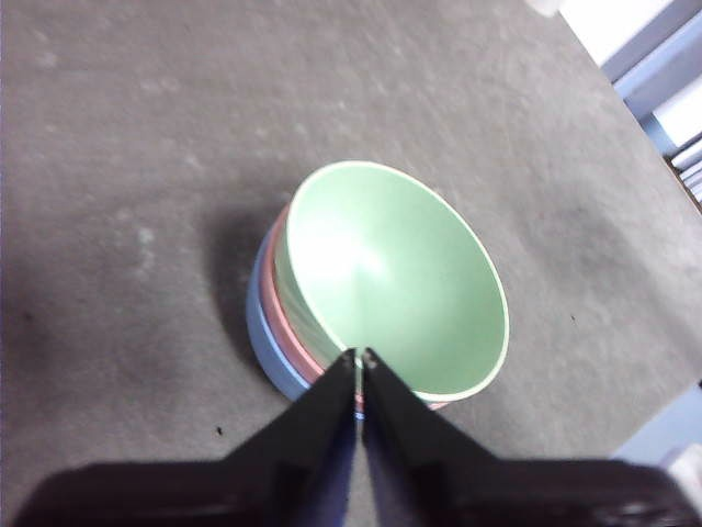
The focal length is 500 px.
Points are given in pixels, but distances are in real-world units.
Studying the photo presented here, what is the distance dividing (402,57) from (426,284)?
377 millimetres

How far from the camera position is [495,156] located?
0.615m

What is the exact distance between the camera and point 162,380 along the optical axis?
29.5 cm

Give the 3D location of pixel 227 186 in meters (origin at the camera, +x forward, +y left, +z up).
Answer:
(0.388, 0.103, 0.061)

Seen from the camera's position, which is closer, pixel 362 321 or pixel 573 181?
pixel 362 321

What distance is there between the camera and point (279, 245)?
0.255 metres

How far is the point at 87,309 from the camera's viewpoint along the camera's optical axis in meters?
0.294

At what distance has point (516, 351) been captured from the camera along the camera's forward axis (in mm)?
464

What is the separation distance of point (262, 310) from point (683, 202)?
33.42 inches

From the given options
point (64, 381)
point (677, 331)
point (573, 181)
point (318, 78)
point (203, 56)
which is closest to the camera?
point (64, 381)

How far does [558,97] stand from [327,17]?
0.422 metres

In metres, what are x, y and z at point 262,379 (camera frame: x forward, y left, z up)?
(0.327, 0.063, -0.075)

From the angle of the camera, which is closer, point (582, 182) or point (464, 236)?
point (464, 236)

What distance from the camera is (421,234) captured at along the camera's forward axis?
0.346 meters

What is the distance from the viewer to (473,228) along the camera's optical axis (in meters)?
0.522

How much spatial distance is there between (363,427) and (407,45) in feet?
2.009

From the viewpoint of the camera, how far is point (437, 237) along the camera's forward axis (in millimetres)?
341

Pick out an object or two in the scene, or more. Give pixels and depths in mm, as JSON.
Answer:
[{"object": "green bowl", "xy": [396, 280], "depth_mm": 365}]
